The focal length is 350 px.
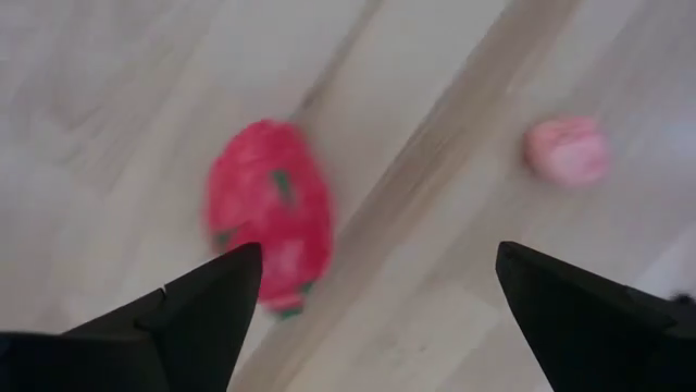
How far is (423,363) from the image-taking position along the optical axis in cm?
18.7

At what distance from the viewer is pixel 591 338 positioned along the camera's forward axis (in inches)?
2.80

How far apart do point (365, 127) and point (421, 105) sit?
0.084 ft

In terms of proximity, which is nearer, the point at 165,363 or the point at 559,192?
the point at 165,363

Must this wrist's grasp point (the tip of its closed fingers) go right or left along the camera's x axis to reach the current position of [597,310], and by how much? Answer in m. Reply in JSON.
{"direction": "right", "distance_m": 0.039}

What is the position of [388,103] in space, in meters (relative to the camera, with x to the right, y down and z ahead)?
(0.016, -0.041, 0.150)

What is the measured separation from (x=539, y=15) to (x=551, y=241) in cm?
10.2

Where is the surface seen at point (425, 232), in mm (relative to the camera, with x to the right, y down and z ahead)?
(36, 16, 167)

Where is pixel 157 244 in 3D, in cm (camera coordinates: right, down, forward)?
(-9.0, 2.1, 16.3)

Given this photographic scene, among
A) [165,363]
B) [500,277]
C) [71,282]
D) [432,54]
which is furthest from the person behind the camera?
[71,282]

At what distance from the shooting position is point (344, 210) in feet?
0.532

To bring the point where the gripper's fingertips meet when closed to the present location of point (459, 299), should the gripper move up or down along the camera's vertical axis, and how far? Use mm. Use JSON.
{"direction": "down", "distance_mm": 32}

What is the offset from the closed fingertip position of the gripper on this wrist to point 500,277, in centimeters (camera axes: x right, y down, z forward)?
(3.6, 0.5, -0.3)

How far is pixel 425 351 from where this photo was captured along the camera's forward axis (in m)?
0.185

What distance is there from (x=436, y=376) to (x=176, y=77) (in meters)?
0.193

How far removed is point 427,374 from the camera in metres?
0.189

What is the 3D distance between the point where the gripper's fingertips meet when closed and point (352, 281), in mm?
66

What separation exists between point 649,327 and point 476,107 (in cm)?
11.2

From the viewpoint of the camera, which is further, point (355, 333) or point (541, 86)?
point (355, 333)

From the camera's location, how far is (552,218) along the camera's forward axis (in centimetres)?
16.8

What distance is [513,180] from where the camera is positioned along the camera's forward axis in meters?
0.162

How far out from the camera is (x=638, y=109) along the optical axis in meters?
0.156

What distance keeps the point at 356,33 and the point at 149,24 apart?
0.082 metres

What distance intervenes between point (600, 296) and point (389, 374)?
14.2cm

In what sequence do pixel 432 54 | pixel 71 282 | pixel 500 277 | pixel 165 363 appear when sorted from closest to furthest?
pixel 165 363
pixel 500 277
pixel 432 54
pixel 71 282

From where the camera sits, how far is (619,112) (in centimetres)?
15.6
